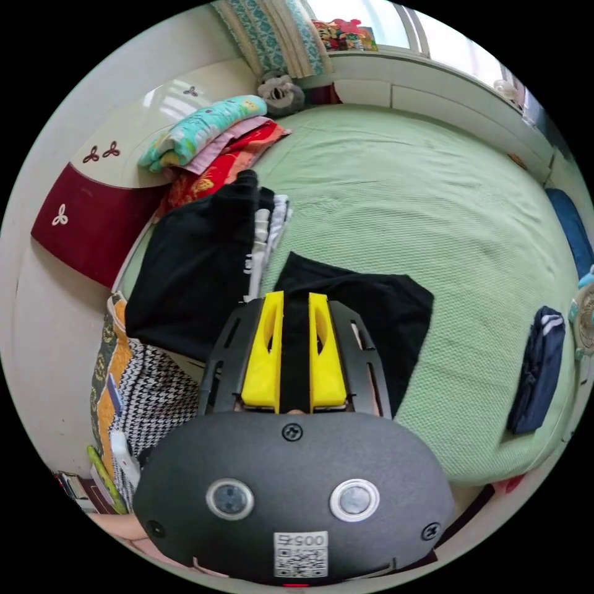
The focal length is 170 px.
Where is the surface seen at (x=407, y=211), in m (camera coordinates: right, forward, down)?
(0.269, 0.348, -0.221)

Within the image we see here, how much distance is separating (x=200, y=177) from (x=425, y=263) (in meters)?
0.777

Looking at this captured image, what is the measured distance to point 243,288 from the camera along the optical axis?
302 millimetres

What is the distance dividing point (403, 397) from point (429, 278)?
0.239 metres

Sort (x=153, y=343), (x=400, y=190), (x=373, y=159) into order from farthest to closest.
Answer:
(x=373, y=159) > (x=400, y=190) > (x=153, y=343)

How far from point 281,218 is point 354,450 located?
1.335 ft

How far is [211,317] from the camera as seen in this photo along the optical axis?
0.966 feet

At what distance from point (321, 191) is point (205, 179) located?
0.443 meters

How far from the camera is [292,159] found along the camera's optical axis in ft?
1.785

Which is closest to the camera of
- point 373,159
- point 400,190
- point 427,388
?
point 427,388

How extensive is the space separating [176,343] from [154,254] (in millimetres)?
194

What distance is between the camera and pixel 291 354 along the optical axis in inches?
12.41

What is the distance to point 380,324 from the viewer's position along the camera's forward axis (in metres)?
0.295

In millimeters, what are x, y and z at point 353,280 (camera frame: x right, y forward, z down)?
(105, 324, -40)

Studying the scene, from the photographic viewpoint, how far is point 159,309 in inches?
10.75

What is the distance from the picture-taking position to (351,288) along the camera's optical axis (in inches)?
12.69

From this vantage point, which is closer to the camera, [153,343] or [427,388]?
[427,388]

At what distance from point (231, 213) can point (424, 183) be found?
1.790 feet

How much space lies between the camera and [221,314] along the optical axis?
297 mm

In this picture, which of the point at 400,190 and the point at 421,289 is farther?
the point at 400,190

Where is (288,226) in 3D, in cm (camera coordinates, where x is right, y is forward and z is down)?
(-2.7, 41.2, -18.7)

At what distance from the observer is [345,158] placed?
0.474m

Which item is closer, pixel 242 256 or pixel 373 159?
pixel 242 256
